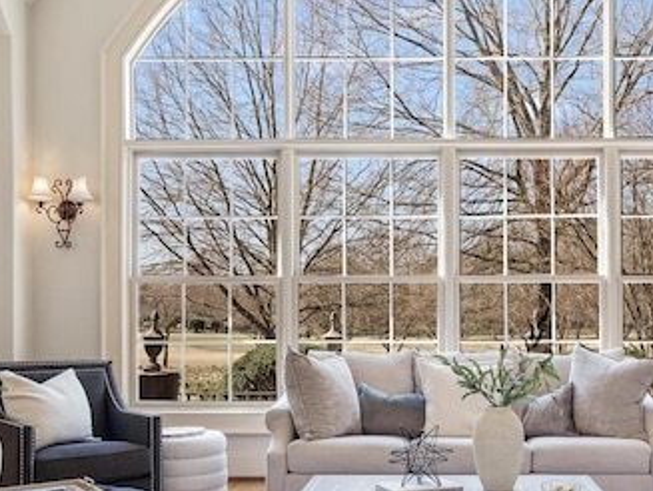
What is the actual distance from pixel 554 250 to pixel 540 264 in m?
0.14

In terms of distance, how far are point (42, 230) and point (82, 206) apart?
0.33m

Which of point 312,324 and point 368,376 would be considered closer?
point 368,376

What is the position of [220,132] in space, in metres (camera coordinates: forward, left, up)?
(7.07, 0.74, 0.79)

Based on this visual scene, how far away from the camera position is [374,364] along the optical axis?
5.82 metres

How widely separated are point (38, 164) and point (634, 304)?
4.28 metres

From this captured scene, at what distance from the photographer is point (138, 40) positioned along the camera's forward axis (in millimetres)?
7076

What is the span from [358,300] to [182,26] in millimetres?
2307

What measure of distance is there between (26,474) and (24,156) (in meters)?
2.80

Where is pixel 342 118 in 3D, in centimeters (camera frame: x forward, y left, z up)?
(696, -12, 89)

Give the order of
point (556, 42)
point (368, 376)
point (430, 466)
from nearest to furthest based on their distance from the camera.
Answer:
point (430, 466), point (368, 376), point (556, 42)

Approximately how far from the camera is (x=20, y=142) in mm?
6952

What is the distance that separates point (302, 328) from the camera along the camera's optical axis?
691cm

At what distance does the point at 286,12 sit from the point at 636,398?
3.68 m

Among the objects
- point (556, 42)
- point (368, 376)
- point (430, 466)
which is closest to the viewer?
point (430, 466)

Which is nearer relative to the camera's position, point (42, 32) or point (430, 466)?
point (430, 466)

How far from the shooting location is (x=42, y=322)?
23.0ft

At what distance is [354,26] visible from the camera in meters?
7.02

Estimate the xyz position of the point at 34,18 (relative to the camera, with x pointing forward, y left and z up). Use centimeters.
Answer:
(714, 200, 156)

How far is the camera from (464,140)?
6751 mm

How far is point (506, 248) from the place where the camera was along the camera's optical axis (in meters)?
6.75

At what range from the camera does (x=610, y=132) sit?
6640 mm

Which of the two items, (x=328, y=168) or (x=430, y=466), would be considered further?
(x=328, y=168)
